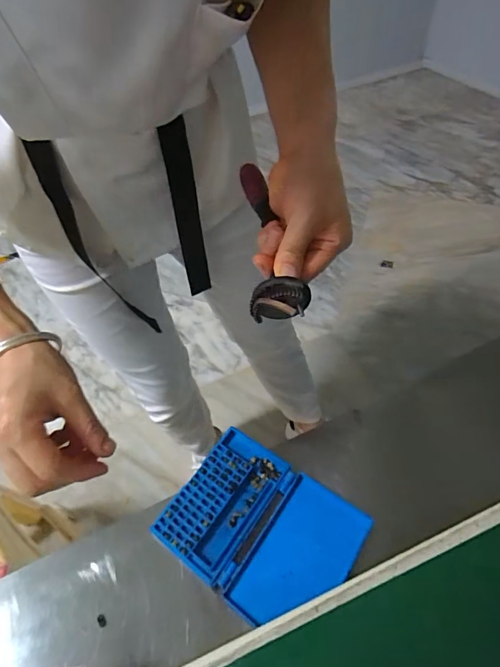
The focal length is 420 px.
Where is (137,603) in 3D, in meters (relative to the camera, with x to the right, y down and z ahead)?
(-0.078, 0.185, 0.294)

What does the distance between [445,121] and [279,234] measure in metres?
2.129

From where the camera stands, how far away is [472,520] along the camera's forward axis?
179mm

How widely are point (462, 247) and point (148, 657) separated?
168.4 centimetres

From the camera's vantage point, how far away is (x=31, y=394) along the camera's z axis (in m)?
0.302

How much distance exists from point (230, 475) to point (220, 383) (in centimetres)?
89.3

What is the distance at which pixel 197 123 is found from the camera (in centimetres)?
45.4

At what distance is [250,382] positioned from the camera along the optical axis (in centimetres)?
124.1

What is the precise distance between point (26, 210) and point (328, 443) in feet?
1.317

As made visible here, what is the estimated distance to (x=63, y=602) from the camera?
0.968ft

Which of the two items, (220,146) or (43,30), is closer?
(43,30)

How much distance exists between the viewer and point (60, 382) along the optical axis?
0.319 m

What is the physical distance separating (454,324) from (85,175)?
132.7 cm

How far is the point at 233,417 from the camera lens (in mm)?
1139

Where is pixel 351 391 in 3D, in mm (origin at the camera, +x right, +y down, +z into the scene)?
(305, 171, 1280)

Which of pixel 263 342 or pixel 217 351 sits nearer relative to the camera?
pixel 263 342

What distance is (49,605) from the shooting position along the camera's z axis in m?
0.294

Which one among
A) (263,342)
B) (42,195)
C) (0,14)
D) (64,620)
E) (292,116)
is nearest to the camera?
(0,14)

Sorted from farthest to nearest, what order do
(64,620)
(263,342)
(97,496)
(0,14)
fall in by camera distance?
(97,496)
(263,342)
(64,620)
(0,14)

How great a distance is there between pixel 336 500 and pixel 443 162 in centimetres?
190.8

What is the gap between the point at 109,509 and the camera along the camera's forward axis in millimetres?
1040

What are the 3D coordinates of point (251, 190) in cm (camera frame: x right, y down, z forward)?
(0.1, -13.4, 38.4)

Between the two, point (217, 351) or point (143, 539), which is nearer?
point (143, 539)
